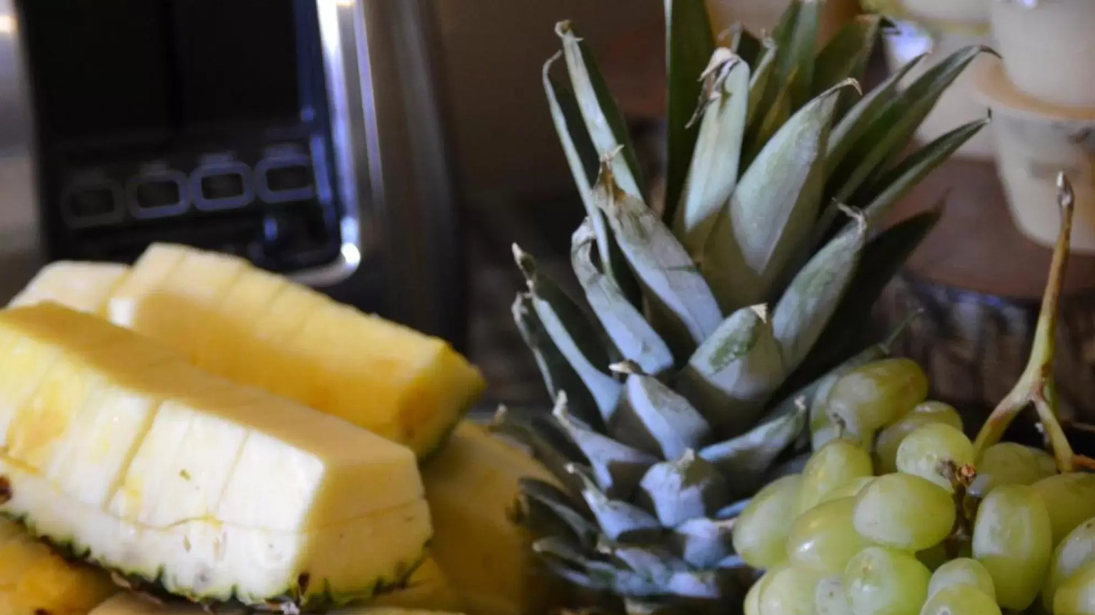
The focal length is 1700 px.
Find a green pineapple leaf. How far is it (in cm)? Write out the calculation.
Position in the image: (771, 209)
Opposite edges: (722, 306), (839, 87)
Apparent size = √((839 − 722)² + (306 − 87)²) = 248 px
Real size ≈ 6.7 cm
Depth = focal length × real size ÷ apparent size = 1700 × 6.7 ÷ 248 = 45.9 cm
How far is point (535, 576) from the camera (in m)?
0.531
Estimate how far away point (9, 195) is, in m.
0.610
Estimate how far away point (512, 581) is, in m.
0.528
